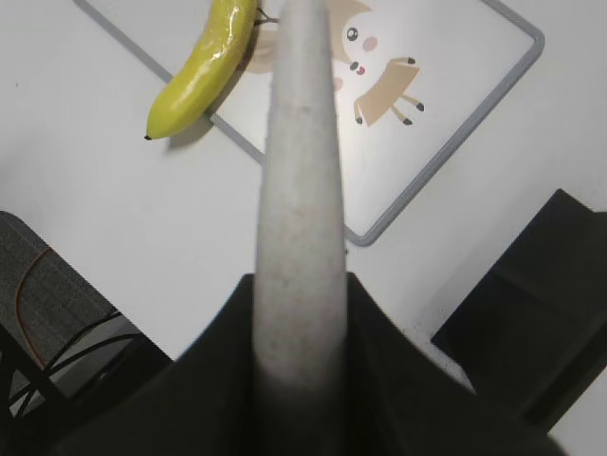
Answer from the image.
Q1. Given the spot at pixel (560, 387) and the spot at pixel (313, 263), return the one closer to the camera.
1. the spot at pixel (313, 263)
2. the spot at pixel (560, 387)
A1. 1

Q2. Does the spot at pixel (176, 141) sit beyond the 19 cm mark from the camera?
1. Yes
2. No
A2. 1

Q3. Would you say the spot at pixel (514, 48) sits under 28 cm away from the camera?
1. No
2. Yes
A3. 1

